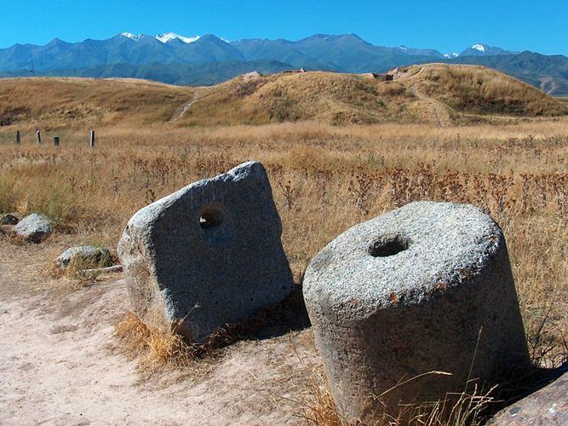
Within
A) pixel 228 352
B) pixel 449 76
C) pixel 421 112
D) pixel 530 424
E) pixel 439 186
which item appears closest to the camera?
pixel 530 424

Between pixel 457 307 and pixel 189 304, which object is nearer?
pixel 457 307

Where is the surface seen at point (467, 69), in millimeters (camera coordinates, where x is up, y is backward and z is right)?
(13343, -53538, 17101)

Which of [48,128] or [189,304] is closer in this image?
[189,304]

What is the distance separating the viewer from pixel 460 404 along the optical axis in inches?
101

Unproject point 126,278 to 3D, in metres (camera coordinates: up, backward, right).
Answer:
(-0.57, -4.97, -1.37)

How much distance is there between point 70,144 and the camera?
84.7 ft

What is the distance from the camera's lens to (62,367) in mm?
4769

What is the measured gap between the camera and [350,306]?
2.54 metres

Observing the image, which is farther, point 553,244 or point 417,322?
point 553,244

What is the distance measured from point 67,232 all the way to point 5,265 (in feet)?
4.09

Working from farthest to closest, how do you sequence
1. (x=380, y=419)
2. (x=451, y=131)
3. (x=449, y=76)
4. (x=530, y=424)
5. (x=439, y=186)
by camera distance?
(x=449, y=76)
(x=451, y=131)
(x=439, y=186)
(x=380, y=419)
(x=530, y=424)

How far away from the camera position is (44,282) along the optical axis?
682 cm

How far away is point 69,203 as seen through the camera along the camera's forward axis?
9.41m

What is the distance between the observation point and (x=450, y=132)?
26.5 m

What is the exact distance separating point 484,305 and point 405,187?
527cm

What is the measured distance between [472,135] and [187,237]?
21919 mm

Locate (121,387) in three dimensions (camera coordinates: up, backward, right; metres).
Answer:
(-1.29, -4.24, -1.21)

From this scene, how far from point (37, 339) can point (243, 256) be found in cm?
223

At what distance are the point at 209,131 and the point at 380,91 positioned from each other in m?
18.7

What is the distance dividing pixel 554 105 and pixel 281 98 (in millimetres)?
23253

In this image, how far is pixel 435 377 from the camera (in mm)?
2560

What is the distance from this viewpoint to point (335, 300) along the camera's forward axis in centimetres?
261
